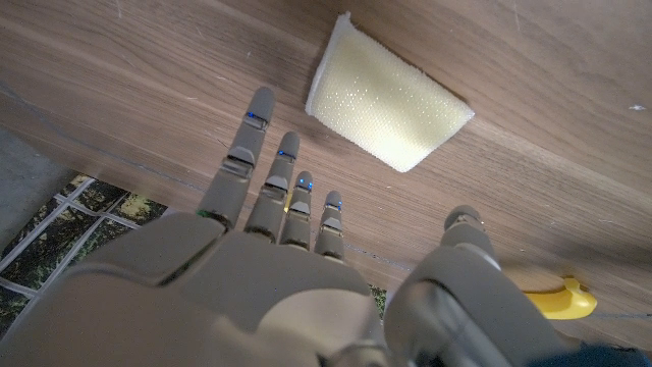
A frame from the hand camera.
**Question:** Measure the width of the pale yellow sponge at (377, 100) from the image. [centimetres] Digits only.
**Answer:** 6.7

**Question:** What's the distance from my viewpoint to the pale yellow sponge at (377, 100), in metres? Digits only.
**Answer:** 0.153

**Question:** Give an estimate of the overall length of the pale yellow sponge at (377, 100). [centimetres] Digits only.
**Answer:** 10.0

